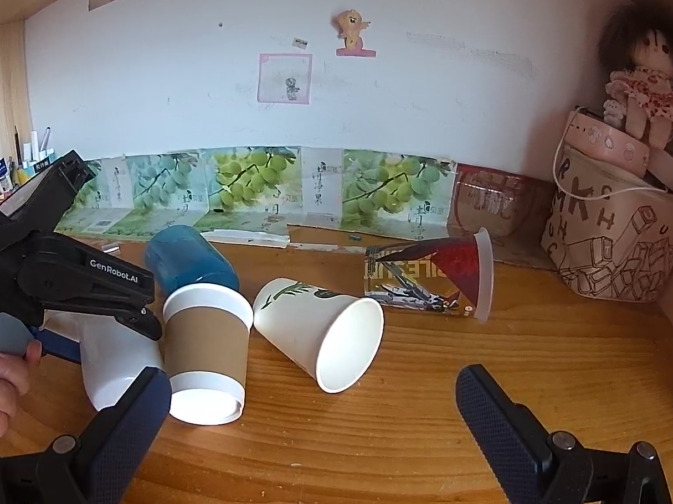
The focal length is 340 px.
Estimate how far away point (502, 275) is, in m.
0.376
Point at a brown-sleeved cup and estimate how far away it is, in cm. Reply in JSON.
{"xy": [209, 319], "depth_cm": 22.9}
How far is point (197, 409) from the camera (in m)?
0.201
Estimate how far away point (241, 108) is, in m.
0.431
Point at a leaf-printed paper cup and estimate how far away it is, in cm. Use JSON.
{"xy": [329, 332], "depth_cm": 21.0}
